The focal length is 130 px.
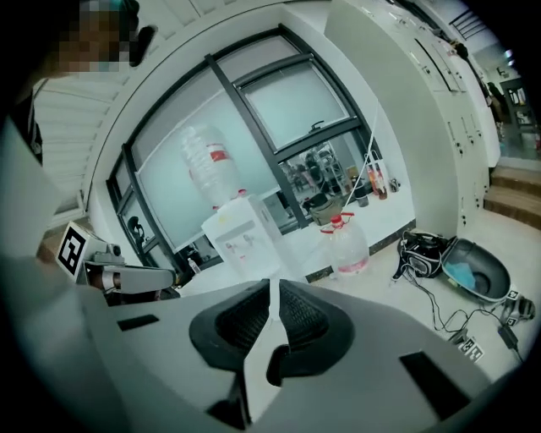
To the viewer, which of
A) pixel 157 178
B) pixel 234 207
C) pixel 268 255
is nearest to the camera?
pixel 234 207

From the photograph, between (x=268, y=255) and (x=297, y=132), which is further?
(x=297, y=132)

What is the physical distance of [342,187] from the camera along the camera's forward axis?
1.318m

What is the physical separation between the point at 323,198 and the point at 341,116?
2.772ft

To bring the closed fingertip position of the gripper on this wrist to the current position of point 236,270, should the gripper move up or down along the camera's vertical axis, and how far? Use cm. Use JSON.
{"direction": "down", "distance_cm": 24.5}

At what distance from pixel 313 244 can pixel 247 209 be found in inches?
23.16

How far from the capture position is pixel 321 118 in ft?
3.107

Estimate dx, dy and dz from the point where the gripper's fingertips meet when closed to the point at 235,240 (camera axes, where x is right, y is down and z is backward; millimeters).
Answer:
(-187, 67, -539)

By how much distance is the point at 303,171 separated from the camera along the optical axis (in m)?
1.255

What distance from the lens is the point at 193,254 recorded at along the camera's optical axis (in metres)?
1.520

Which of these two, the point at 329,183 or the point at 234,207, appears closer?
the point at 234,207

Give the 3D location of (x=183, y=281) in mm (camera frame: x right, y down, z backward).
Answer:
(-1089, 775, -1273)

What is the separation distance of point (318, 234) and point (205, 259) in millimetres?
1426

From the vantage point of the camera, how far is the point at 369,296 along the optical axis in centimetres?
60.0

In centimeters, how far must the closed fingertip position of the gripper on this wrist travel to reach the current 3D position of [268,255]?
55.0

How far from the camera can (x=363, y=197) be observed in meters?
0.865

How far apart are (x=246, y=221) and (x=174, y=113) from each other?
65.67 inches

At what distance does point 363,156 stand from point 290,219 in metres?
1.026

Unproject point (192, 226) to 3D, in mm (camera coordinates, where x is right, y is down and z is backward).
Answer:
(-944, 102, -1357)

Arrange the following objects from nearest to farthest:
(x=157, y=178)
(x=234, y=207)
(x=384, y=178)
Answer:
(x=234, y=207) < (x=384, y=178) < (x=157, y=178)

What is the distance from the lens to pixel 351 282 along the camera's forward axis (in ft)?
2.273

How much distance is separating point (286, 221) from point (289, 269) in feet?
2.158

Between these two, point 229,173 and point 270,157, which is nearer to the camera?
point 229,173

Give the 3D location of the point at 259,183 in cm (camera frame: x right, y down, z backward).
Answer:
(-11.8, -31.5, -116.7)

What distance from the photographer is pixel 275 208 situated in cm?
124.7

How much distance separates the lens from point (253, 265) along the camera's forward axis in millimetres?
671

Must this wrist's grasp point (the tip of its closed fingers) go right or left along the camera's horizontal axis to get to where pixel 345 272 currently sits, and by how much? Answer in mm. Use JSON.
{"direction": "right", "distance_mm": 446}
